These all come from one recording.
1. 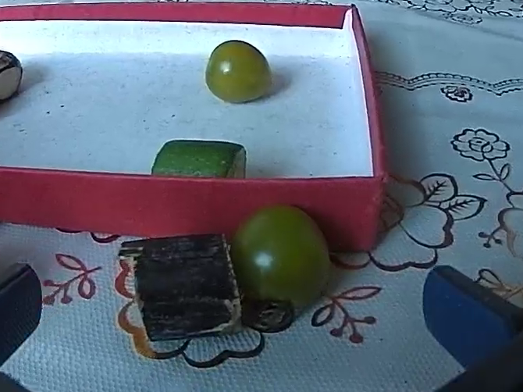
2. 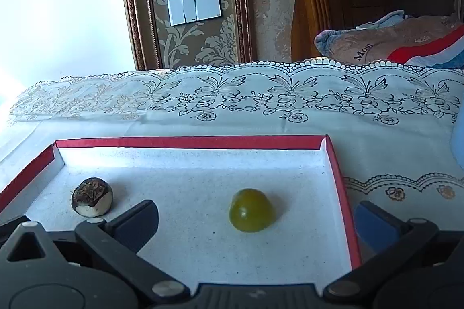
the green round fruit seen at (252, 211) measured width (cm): 3.4
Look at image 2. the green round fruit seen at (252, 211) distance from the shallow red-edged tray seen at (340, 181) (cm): 7.1
